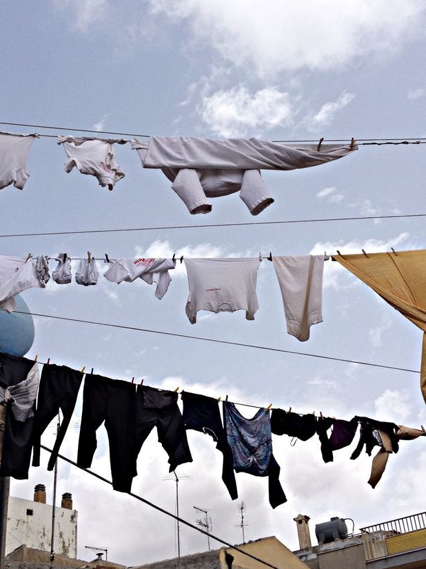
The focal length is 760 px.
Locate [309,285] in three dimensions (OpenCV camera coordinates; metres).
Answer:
(0.99, 0.01, 7.84)

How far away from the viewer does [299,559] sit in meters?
20.2

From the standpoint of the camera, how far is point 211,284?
25.4 feet

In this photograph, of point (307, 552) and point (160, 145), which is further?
point (307, 552)

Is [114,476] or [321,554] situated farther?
[321,554]

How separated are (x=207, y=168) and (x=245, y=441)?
2895 millimetres

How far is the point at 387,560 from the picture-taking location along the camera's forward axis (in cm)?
1930

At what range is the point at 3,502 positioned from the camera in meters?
8.02

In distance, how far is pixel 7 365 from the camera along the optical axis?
7.12m

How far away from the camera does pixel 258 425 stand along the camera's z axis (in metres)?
8.25

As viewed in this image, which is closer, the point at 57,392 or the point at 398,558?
the point at 57,392

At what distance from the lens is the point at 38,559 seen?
18212 mm

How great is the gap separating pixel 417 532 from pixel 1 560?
14012 mm

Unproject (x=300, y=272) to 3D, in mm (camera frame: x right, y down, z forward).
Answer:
(904, -124, 7859)

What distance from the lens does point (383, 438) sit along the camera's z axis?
8.81 meters

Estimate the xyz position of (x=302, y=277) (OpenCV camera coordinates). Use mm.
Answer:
(924, -74, 7858)

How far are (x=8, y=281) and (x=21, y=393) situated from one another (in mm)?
1040

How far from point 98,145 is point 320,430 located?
13.0ft

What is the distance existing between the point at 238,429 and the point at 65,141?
11.3 feet

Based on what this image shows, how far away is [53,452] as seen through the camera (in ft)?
22.6

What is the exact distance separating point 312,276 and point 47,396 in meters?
2.87
